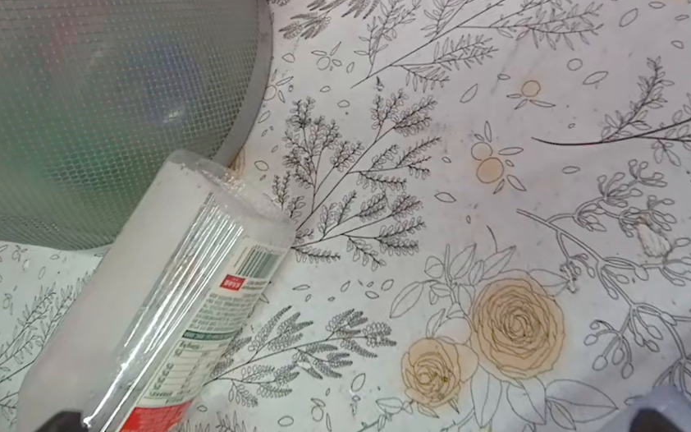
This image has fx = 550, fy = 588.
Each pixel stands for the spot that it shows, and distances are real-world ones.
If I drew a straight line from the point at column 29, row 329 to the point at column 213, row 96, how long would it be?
7.3 in.
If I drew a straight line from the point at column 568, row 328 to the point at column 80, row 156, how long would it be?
8.6 in.
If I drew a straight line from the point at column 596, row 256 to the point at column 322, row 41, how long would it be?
7.2 in.
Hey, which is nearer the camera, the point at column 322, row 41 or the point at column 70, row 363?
The point at column 70, row 363.
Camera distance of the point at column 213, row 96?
11.3 in.
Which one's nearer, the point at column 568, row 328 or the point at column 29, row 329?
The point at column 568, row 328.
